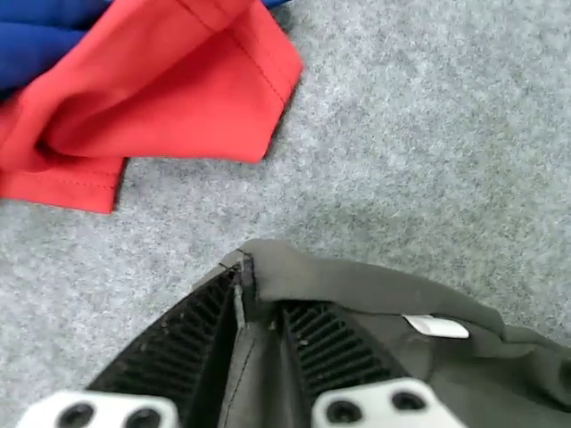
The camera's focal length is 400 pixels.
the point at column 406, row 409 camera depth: 75 millimetres
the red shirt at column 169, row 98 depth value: 151 millimetres
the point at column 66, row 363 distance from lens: 184 millimetres
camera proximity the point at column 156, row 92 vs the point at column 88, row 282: the point at column 156, row 92
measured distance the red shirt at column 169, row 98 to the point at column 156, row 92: 5 millimetres
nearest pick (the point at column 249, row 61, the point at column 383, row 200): the point at column 249, row 61
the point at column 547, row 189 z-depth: 193 millimetres
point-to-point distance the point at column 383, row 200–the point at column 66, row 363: 162 millimetres
